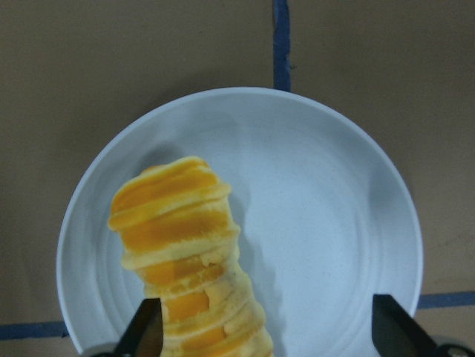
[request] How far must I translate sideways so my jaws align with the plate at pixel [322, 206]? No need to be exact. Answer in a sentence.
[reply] Compared with the fingertips, the plate at pixel [322, 206] sits off to the side by 4 cm right.
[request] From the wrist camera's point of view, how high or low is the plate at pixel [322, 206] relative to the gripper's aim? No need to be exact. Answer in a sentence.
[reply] In the tool frame, the up-or-down offset from the tool line to the plate at pixel [322, 206] is 3 cm up.
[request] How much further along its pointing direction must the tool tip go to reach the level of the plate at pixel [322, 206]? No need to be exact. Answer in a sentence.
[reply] The fingertips would draw even with the plate at pixel [322, 206] after a forward move of 6 cm.
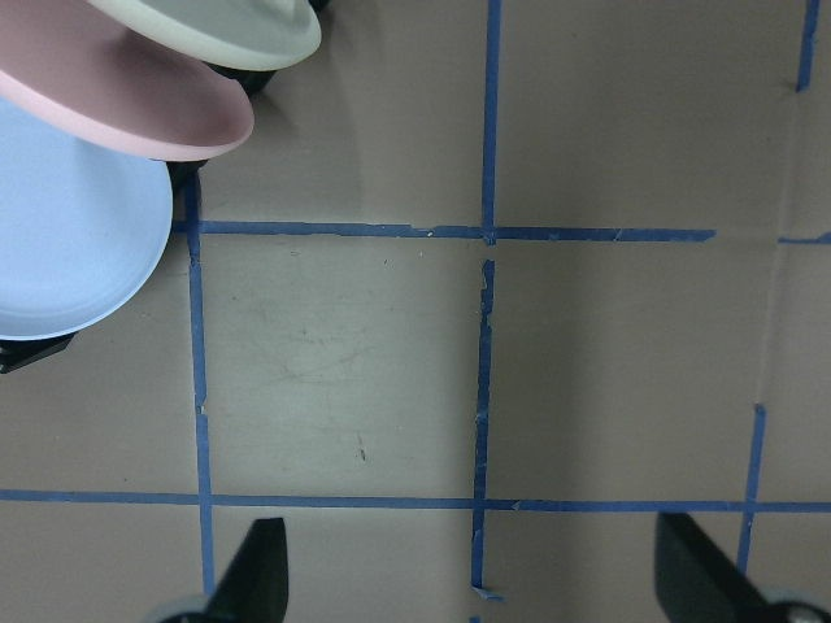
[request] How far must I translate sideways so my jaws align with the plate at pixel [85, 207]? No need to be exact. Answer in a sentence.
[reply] Compared with the fingertips, the plate at pixel [85, 207] sits off to the side by 27 cm left.
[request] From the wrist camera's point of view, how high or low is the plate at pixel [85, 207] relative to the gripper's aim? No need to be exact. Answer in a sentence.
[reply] In the tool frame, the up-or-down offset from the tool line to the plate at pixel [85, 207] is 10 cm up.
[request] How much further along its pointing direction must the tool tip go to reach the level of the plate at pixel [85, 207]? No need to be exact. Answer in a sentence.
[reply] The fingertips would draw even with the plate at pixel [85, 207] after a forward move of 32 cm.
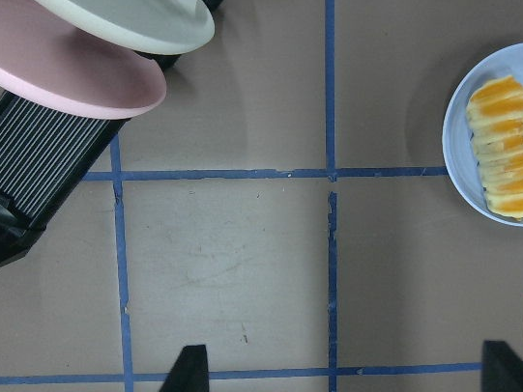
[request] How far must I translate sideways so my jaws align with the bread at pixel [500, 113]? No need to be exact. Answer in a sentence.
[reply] Compared with the fingertips, the bread at pixel [500, 113] sits off to the side by 19 cm right.
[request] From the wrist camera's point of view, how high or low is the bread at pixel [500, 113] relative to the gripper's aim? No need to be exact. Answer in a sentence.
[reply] In the tool frame, the up-or-down offset from the tool line to the bread at pixel [500, 113] is 10 cm up.
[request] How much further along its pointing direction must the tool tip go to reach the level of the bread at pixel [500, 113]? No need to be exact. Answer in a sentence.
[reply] The fingertips would draw even with the bread at pixel [500, 113] after a forward move of 32 cm.
